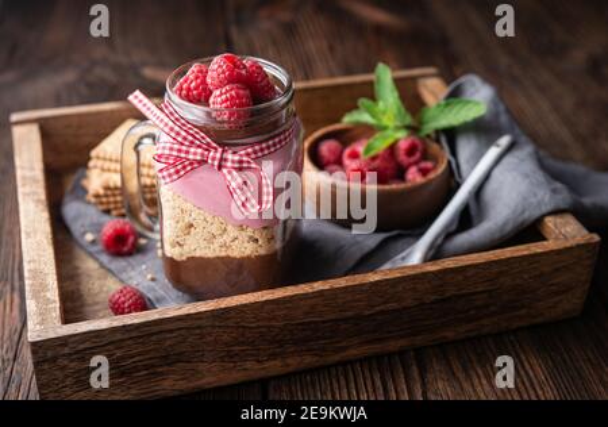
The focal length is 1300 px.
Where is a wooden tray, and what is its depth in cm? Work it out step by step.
Location: (270, 312)
Edges: (27, 276), (587, 284)
Size in the image = √((587 − 27)² + (284 − 276)²) = 560 px
True size ≈ 33.1 cm
Distance from the camera = focal length × true size / size in the image = 1300 × 33.1 / 560 = 76.8 cm
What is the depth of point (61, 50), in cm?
115.9
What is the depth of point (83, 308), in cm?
80.1
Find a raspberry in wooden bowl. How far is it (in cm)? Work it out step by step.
Location: (393, 176)
Edges: (304, 158), (449, 192)
Size in the image = √((449 − 304)² + (192 − 158)²) = 149 px
True size ≈ 9.8 cm
Distance from the camera = focal length × true size / size in the image = 1300 × 9.8 / 149 = 85.5 cm
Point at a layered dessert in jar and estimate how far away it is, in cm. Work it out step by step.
Location: (207, 189)
Edges: (215, 297), (239, 57)
Size in the image = √((239 − 215)² + (297 − 57)²) = 241 px
True size ≈ 14.0 cm
Distance from the camera = focal length × true size / size in the image = 1300 × 14.0 / 241 = 75.5 cm
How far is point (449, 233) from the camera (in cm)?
84.6
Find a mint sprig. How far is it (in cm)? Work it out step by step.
Location: (401, 119)
Edges: (342, 118), (484, 114)
Size in the image = √((484 − 342)² + (118 − 114)²) = 142 px
True size ≈ 9.7 cm
Distance from the camera = focal length × true size / size in the image = 1300 × 9.7 / 142 = 88.8 cm
